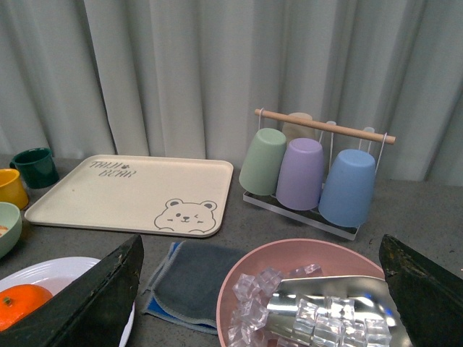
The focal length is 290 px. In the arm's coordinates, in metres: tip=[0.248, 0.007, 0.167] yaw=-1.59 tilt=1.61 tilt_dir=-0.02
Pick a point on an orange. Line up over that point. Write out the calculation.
Orange: at (22, 299)
Spot straight below the gripper: below the picture
Offset right in the picture: about -0.259 m
Offset up in the picture: about 0.149 m
Picture right, in the arm's axes = (cos(yaw), sin(yaw)) = (cos(-1.59), sin(-1.59)) = (-0.019, -1.000)
Picture up, in the arm's axes = (-sin(yaw), cos(yaw)) = (1.000, -0.019)
Move = offset right * picture right + offset up * picture up = -0.259 * (-0.019, -1.000) + 0.149 * (1.000, -0.019) = (0.154, 0.256) m
New position = tip + move = (0.248, 0.007) + (0.154, 0.256) = (0.402, 0.263) m
Distance to move = sqrt(0.154^2 + 0.256^2) = 0.299 m
Lined up already (within 0.02 m)? 0.299 >= 0.02, so no
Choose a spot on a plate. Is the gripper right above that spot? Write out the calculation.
Plate: at (55, 274)
Spot straight below the gripper: below the picture
Offset right in the picture: about -0.269 m
Offset up in the picture: about 0.220 m
Picture right, in the arm's axes = (cos(yaw), sin(yaw)) = (cos(-1.59), sin(-1.59)) = (-0.019, -1.000)
Picture up, in the arm's axes = (-sin(yaw), cos(yaw)) = (1.000, -0.019)
Move = offset right * picture right + offset up * picture up = -0.269 * (-0.019, -1.000) + 0.220 * (1.000, -0.019) = (0.225, 0.265) m
New position = tip + move = (0.248, 0.007) + (0.225, 0.265) = (0.473, 0.272) m
Distance to move = sqrt(0.225^2 + 0.265^2) = 0.348 m
Lined up (within 0.02 m)? 0.348 >= 0.02, so no
